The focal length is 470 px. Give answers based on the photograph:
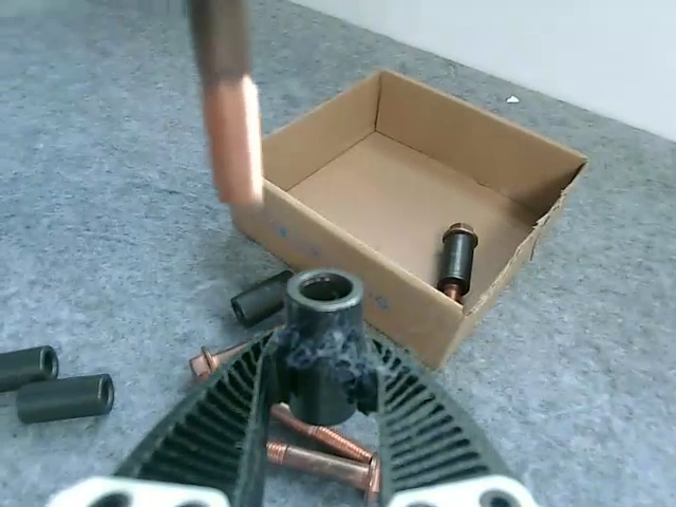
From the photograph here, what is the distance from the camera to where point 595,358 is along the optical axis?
247mm

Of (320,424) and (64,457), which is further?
(64,457)

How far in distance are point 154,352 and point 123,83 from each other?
0.884 feet

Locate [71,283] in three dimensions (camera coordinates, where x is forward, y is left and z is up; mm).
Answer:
(258, 151, -16)

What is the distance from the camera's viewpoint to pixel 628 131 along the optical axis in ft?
1.30

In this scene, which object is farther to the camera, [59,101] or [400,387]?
[59,101]

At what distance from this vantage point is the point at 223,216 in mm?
301

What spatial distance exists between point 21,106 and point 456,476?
0.43 metres

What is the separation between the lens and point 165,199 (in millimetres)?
308

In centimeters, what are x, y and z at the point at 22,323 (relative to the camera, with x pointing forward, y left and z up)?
(24.0, 16.5, -3.5)

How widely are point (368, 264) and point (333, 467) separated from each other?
0.09 m

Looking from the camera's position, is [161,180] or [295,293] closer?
[295,293]

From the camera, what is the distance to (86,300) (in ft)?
0.82

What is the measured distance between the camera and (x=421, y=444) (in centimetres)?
8.7

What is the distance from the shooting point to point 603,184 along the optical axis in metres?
0.35

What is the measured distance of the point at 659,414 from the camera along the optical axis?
22.9cm

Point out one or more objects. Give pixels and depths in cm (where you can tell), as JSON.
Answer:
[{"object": "sleeve", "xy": [324, 336], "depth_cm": 10.6}, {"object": "box", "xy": [349, 248], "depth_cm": 22.3}, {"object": "hanging bolt shaft", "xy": [233, 131]}]

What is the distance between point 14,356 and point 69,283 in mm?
55
